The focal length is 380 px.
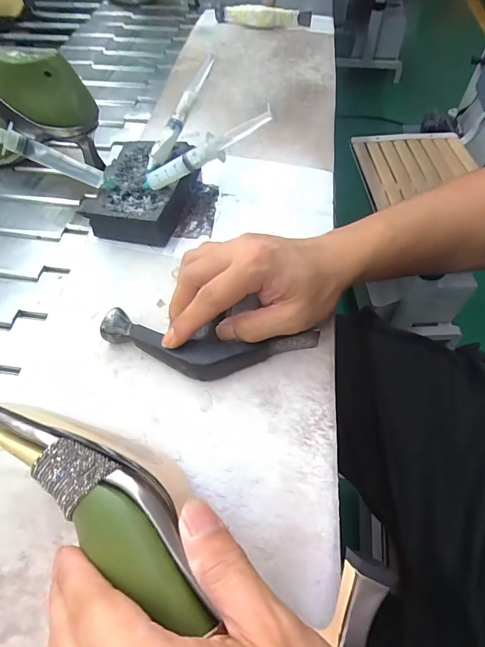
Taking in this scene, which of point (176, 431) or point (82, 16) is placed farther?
point (82, 16)

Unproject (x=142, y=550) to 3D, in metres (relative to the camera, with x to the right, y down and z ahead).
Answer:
(-0.046, 0.103, 0.171)

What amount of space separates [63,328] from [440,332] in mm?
1023

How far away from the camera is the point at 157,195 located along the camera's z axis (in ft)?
1.21

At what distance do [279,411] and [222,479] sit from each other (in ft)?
0.21

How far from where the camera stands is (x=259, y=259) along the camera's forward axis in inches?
10.31

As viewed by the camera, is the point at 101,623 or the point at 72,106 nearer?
the point at 101,623

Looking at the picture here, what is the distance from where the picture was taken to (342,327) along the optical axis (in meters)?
0.49

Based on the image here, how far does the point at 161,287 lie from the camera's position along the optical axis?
0.35 m

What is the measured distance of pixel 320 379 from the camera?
0.975 ft

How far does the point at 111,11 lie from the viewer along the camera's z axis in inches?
35.83

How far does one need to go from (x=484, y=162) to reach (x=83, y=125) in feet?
4.66

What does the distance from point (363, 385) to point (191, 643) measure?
1.284 ft

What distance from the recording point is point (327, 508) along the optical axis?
24.9 centimetres

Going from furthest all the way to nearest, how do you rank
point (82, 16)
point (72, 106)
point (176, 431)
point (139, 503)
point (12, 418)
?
point (82, 16) → point (72, 106) → point (176, 431) → point (12, 418) → point (139, 503)

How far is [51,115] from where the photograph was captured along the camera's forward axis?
46.4cm

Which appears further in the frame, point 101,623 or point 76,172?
point 76,172

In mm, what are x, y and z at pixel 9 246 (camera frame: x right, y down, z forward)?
(-283, -93, 456)

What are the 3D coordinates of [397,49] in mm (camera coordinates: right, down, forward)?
(832, -1471, 2016)

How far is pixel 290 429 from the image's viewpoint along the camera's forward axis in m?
0.27

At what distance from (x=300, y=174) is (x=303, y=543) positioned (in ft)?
1.25

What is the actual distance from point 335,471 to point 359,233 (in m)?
0.19

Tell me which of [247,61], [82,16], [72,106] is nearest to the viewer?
[72,106]
